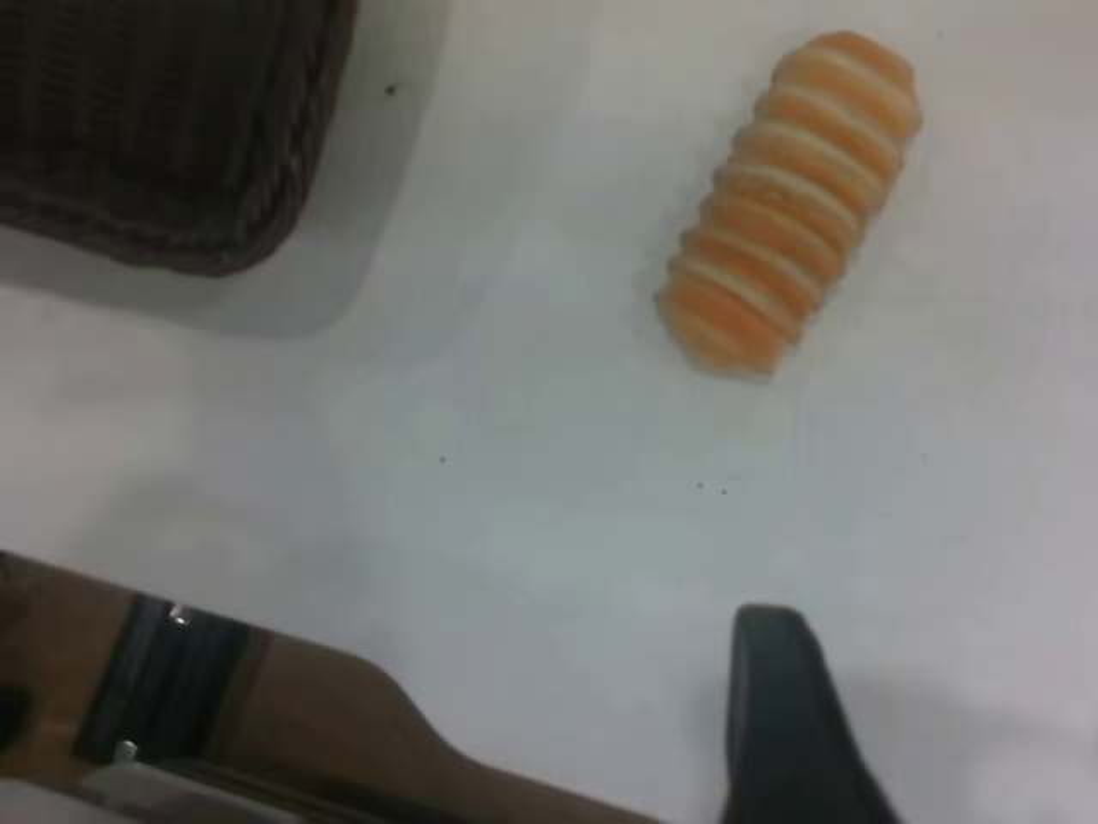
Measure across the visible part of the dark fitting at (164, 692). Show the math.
Actual size ≈ 14.9 cm
Opposite edges: (106, 669), (214, 713)
Size in pixels = sqrt((214 - 106)^2 + (713 - 669)^2) = 117 px
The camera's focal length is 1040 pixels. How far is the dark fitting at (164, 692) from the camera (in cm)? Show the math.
Depth = focal length * actual size / size in pixels = 1040 * 14.9 / 117 = 132.4 cm
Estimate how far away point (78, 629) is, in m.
1.343
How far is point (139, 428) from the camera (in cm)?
45.3
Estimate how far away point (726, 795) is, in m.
0.392
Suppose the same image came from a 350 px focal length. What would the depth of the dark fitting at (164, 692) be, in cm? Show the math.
Depth = focal length * actual size / size in pixels = 350 * 14.9 / 117 = 44.6 cm
